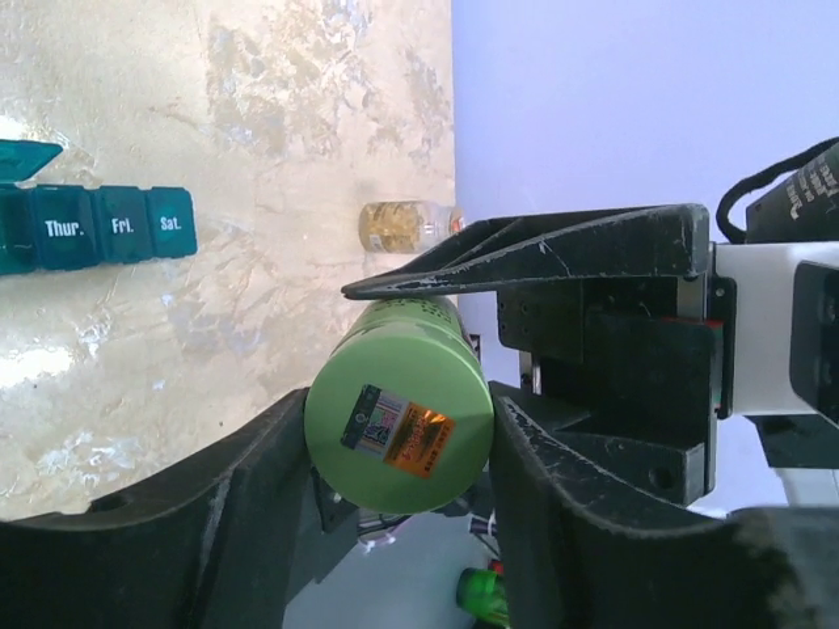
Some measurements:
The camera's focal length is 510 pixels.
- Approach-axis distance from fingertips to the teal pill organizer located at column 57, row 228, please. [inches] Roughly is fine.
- Close to 4 inches.
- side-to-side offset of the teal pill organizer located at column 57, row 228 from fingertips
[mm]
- 166 millimeters left, approximately.
